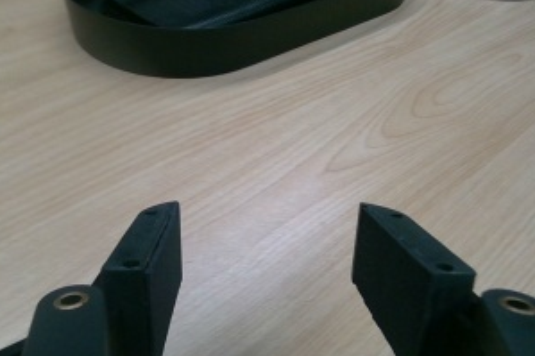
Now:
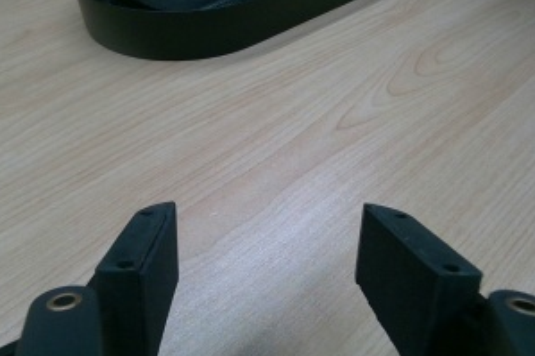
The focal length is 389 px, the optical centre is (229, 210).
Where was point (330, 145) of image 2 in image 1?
[317, 189]
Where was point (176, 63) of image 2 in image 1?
[164, 80]
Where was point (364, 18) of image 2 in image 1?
[364, 47]
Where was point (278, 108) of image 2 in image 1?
[267, 141]
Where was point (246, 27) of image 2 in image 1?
[240, 49]
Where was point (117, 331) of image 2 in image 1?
on the gripper
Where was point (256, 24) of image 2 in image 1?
[252, 46]
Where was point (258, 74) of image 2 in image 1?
[250, 100]
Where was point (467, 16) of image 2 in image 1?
[469, 55]
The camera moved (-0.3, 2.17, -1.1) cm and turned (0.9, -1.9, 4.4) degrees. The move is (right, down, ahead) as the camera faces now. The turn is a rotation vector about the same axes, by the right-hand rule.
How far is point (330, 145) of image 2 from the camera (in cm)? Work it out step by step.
Same point in image 1: (317, 189)
Lens distortion: small
With the camera's turn undone = (317, 189) rotated by (-0.9, 1.9, -4.4) degrees = (329, 188)
Disparity in y = 188 - 145 = 43 px
Pixels from centre = 188 - 210 = -22 px
Depth = (focal length * move down - pixels from centre * move ahead) / disparity = (389 * 2.17 - (-22) * (-1.1)) / 43 = (844.13 - 24.2) / 43 = 819.93 / 43 = 19.1 cm
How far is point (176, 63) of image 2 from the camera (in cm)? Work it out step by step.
Same point in image 1: (164, 80)
Lens distortion: small
With the camera's turn undone = (164, 80) rotated by (-0.9, 1.9, -4.4) degrees = (168, 92)
Disparity in y = 92 - 63 = 29 px
Pixels from centre = 92 - 210 = -118 px
Depth = (focal length * move down - pixels from centre * move ahead) / disparity = (389 * 2.17 - (-118) * (-1.1)) / 29 = (844.13 - 129.8) / 29 = 714.33 / 29 = 24.6 cm
